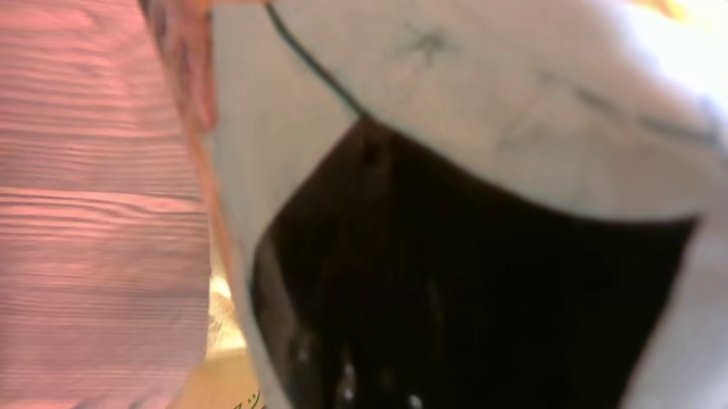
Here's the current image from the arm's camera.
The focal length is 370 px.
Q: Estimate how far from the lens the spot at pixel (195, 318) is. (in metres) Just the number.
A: 0.289
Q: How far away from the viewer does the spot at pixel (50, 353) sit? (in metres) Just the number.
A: 0.276
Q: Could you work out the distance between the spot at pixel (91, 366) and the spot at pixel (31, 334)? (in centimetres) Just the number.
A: 4.8
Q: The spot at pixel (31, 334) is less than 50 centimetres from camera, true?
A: Yes
